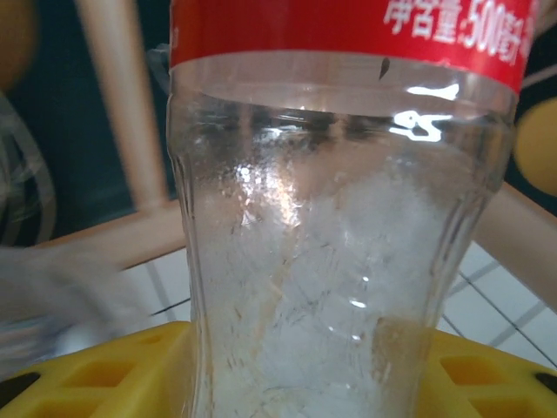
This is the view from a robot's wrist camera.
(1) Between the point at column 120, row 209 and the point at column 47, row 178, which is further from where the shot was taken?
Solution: point at column 120, row 209
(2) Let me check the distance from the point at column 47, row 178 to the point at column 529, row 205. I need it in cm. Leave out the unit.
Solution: 79.5
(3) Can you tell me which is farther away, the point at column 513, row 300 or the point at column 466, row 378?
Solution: point at column 513, row 300
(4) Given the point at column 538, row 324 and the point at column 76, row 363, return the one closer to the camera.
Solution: point at column 76, row 363
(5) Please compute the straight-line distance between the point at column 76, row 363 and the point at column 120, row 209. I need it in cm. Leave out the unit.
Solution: 47.0
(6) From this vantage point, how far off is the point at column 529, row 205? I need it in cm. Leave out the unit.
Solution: 65.0
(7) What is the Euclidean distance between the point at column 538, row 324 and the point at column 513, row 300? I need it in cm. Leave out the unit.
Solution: 5.0
